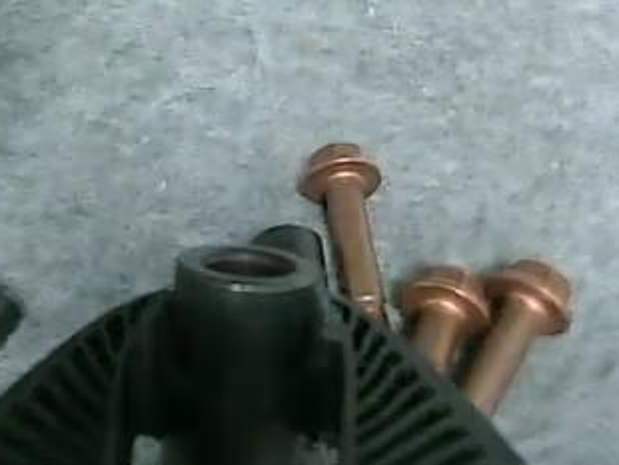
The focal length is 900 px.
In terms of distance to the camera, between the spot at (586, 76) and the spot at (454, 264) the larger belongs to the spot at (586, 76).
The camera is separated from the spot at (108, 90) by 271 millimeters.
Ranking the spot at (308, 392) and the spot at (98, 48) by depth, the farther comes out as the spot at (98, 48).
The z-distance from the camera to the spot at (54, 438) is 96 millimeters.
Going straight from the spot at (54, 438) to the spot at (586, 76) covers 212 millimeters.
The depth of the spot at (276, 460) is 123 millimeters.
